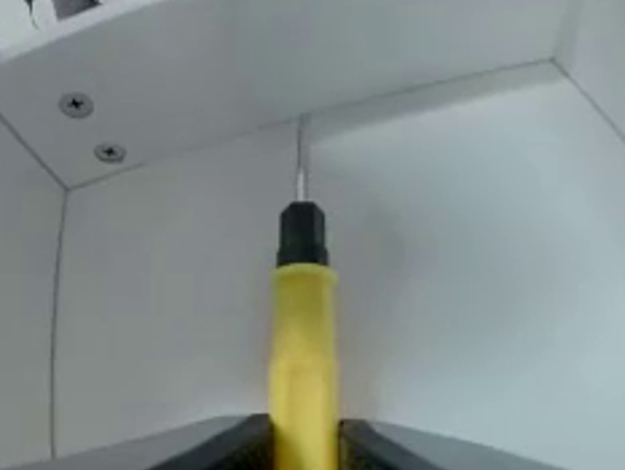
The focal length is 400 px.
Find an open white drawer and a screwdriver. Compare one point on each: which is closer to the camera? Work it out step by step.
Open white drawer: at (537, 245), depth ~ 15.3 cm
Screwdriver: at (301, 406), depth ~ 10.5 cm
Depths: 10.5 < 15.3
Closer to the camera: screwdriver
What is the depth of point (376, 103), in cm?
19.1
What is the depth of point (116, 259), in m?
0.166
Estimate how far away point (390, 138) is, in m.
0.184
